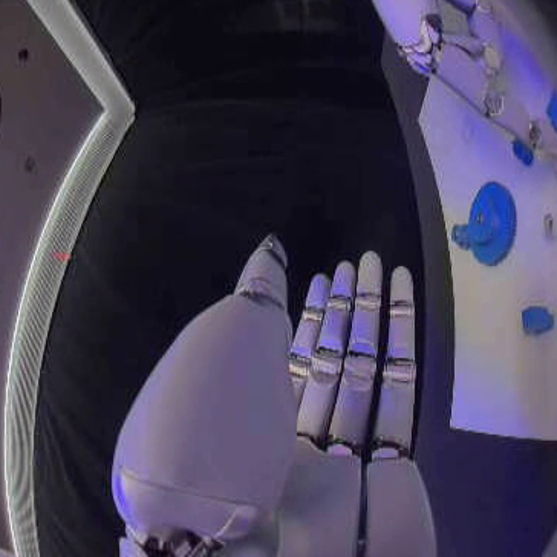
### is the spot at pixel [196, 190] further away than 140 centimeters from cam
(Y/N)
N

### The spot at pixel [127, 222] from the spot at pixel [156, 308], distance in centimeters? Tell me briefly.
approx 35.8 centimeters

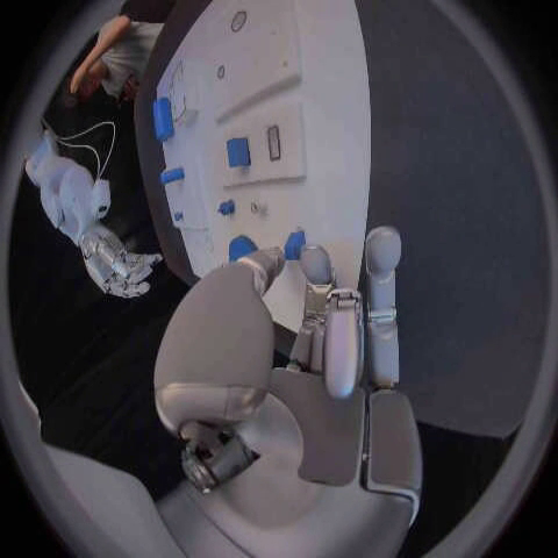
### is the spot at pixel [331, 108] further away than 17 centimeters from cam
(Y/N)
N

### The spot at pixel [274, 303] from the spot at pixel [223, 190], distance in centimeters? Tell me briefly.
approx 14.7 centimeters

